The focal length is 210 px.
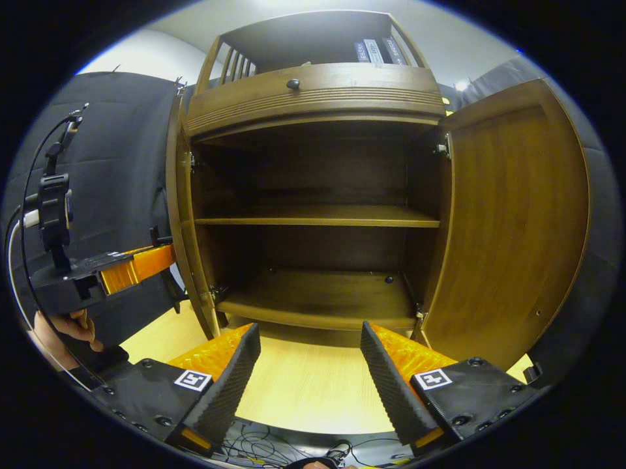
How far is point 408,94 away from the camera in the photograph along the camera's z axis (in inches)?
10.47

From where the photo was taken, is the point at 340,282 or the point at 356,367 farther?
the point at 340,282

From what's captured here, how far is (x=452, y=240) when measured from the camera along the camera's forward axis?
0.30m

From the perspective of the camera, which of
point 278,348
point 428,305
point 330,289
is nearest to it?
point 428,305

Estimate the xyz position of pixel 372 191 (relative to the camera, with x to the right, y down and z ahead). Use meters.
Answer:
(0.192, -0.158, 0.647)

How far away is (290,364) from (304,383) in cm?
7.4

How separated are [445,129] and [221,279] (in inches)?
26.46

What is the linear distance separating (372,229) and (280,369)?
0.56 metres

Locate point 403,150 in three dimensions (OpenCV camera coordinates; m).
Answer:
(0.291, -0.311, 0.579)

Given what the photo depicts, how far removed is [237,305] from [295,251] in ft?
1.06

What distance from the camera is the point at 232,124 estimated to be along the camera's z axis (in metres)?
0.34

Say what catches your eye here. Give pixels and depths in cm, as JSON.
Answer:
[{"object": "light wood table", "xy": [309, 391], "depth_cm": 31.9}]

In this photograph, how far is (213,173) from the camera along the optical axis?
48.7 centimetres

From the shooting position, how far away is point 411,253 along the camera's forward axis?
1.857 feet

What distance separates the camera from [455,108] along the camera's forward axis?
31.13 inches

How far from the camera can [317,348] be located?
1.535ft

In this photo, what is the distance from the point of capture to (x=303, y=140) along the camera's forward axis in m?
0.58

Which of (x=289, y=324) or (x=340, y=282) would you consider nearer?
(x=289, y=324)
